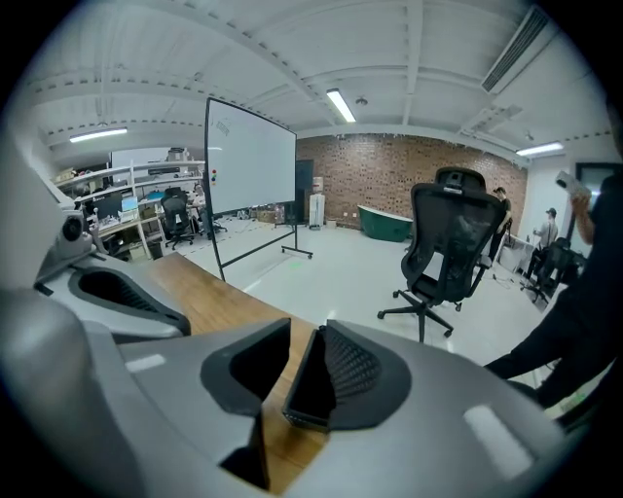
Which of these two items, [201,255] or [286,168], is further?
[201,255]

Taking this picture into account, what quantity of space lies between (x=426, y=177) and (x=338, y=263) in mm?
3046

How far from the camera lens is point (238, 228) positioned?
143.83 inches

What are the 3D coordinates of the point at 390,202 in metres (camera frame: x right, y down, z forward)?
(1.968, -1.094, 3.296)

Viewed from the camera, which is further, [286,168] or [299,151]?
[299,151]

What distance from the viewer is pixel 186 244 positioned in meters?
2.488

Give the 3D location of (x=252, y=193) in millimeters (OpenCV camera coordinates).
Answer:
(-560, -512, 1294)

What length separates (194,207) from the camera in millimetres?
2766

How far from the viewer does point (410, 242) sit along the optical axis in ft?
10.158

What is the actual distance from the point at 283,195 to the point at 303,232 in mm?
1731

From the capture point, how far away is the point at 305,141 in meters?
3.600

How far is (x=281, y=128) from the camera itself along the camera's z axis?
137.3cm

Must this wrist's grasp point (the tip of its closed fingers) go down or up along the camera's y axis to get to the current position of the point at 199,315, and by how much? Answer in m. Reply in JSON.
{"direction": "down", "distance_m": 0.114}

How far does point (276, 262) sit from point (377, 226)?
2.312 metres

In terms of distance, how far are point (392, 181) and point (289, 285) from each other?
3358 millimetres

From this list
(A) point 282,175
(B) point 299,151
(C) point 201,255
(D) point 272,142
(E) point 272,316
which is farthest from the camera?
(B) point 299,151

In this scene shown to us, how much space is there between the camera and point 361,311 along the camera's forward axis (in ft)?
4.124

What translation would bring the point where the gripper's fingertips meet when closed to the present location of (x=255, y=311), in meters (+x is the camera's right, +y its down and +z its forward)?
(-0.129, 0.106, 0.221)

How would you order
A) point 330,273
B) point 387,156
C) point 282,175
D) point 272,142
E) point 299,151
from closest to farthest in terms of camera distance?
1. point 272,142
2. point 282,175
3. point 330,273
4. point 387,156
5. point 299,151

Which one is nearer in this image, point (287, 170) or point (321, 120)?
point (287, 170)

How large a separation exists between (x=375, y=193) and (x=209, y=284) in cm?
382.4

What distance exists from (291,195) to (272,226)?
7.277 ft

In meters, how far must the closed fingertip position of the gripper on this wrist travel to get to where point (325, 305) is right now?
1.336

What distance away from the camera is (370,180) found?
3.314 m

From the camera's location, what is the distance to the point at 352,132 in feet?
10.019

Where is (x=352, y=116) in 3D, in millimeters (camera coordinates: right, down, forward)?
(784, -2479, 2176)

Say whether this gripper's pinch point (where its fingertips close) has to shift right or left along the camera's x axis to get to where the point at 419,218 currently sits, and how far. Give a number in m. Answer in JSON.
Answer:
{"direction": "right", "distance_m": 0.686}
